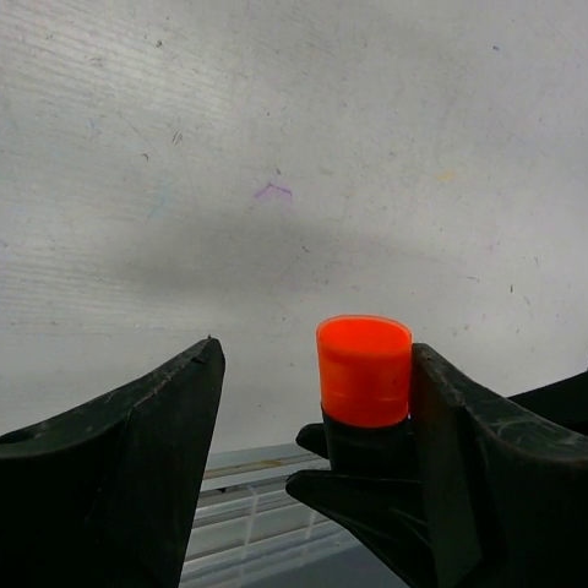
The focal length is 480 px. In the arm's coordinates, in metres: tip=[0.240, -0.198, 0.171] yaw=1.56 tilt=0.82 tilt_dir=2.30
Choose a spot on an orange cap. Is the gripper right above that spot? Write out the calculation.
Orange cap: pixel (361, 349)
Going straight down, the gripper lands at: (312, 352)
Offset right in the image ≈ 0.007 m
Offset up in the image ≈ 0.005 m
Image right, in the arm's axes = (cos(yaw), sin(yaw)) = (cos(1.56), sin(1.56)) = (0.011, 1.000)
Image up, in the arm's axes = (-sin(yaw), cos(yaw)) = (-1.000, 0.011)
Move = offset right · image right + offset up · image up = 0.007 · (0.011, 1.000) + 0.005 · (-1.000, 0.011) = (-0.005, 0.007) m
Goal = tip + move = (0.240, -0.198) + (-0.005, 0.007) = (0.235, -0.191) m
Length of the move = √((-0.005)² + 0.007²) = 0.009 m
Lined up (within 0.02 m)? 0.009 < 0.02, so yes
